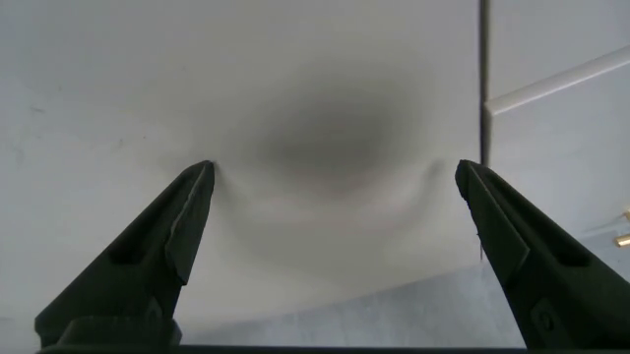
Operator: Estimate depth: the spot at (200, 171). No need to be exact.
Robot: approx. 0.12 m
